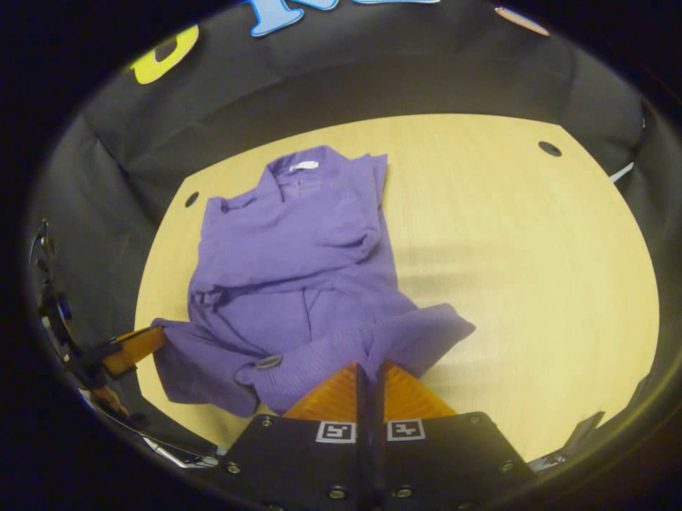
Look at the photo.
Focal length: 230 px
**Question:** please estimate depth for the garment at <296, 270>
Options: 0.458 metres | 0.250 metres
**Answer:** 0.250 metres

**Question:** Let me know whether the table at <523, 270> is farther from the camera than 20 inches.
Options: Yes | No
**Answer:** No

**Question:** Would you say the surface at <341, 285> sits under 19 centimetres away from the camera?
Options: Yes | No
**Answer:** No

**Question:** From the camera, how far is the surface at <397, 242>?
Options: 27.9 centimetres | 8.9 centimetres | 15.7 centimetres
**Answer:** 27.9 centimetres

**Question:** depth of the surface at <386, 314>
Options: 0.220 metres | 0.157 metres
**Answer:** 0.220 metres

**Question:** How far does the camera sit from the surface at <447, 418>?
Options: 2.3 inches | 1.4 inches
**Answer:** 2.3 inches

